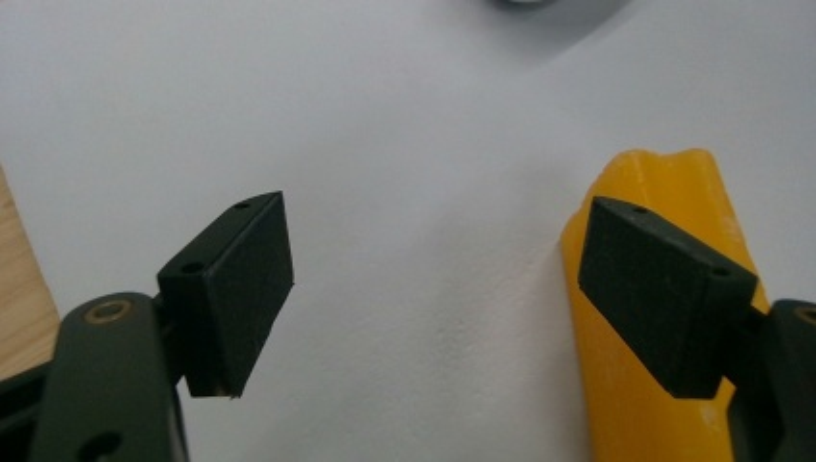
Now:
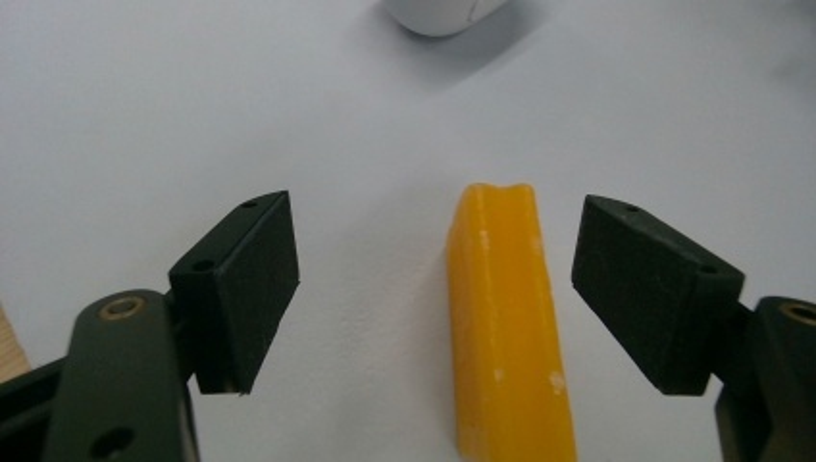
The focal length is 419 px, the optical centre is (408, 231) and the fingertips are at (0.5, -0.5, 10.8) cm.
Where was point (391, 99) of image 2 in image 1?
[483, 74]
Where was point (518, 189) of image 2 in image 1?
[691, 156]
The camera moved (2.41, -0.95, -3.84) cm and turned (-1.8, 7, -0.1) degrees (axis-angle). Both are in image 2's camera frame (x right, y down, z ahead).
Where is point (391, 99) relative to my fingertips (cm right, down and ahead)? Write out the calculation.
In image 1: (483, 74)
Lens distortion: small
Without the rotation = (483, 74) rotated by (1.8, -7, 0.1) degrees = (432, 61)
Disparity in x = 432 - 391 = 41 px
Pixels from centre = 432 - 408 = 24 px
Depth = (focal length × move right - pixels from centre × move ahead) / disparity = (419 × 2.41 - 24 × (-3.84)) / 41 = (1009.79 - (-92.16)) / 41 = 1101.95 / 41 = 26.9 cm
Right of the camera = (x - centre x) × depth / focal length = (391 - 408) × 26.9 / 419 = -1.1 cm
Down from the camera = (y - centre y) × depth / focal length = (99 - 231) × 26.9 / 419 = -8.5 cm
Offset = (right, down, depth) - fingertips = (-1.1, -8.5, 26.9) - (0.5, -0.5, 10.8) = (-1.6, -8.0, 16.1) cm
Is that point where the fingertips would close? no
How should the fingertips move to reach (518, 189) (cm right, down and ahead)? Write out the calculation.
In image 1: (691, 156)
Lens distortion: small
Without the rotation = (691, 156) rotated by (1.8, -7, 0.1) degrees = (623, 148)
Disparity in x = 623 - 518 = 105 px
Pixels from centre = 623 - 408 = 215 px
Depth = (focal length × move right - pixels from centre × move ahead) / disparity = (419 × 2.41 - 215 × (-3.84)) / 105 = (1009.79 - (-825.6)) / 105 = 1835.39 / 105 = 17.5 cm
Right of the camera = (x - centre x) × depth / focal length = (518 - 408) × 17.5 / 419 = 4.6 cm
Down from the camera = (y - centre y) × depth / focal length = (189 - 231) × 17.5 / 419 = -1.8 cm
Offset = (right, down, depth) - fingertips = (4.6, -1.8, 17.5) - (0.5, -0.5, 10.8) = (4.1, -1.3, 6.7) cm
Is that point where the fingertips would close? no
